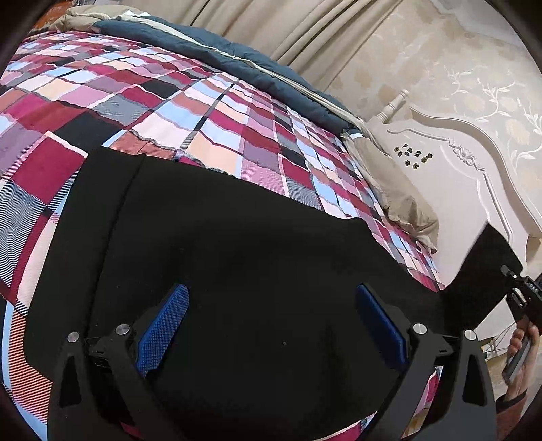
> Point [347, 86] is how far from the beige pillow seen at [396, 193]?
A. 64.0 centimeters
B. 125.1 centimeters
B
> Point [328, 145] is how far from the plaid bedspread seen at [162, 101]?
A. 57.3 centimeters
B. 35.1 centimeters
A
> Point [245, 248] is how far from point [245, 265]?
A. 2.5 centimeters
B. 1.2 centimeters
B
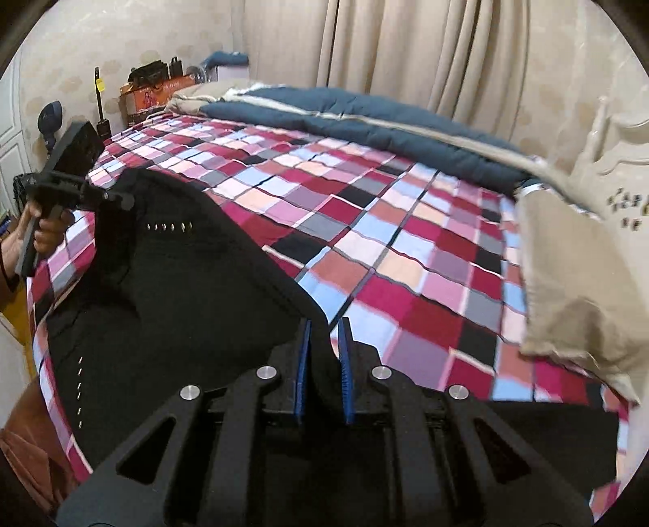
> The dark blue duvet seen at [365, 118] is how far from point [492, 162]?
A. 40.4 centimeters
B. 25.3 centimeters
A
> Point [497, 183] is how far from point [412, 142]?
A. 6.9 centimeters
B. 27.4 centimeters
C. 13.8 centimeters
B
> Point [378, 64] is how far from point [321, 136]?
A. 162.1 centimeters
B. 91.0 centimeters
B
